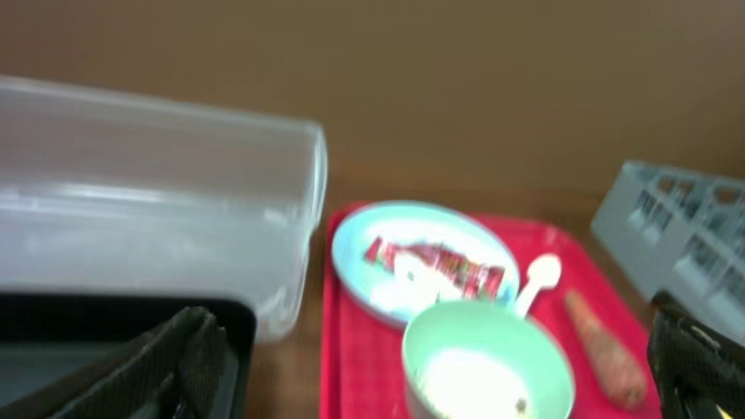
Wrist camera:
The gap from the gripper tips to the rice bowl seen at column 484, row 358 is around 27.8 centimeters.
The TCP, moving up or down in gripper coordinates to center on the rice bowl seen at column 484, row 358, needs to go 21.0 centimeters down.
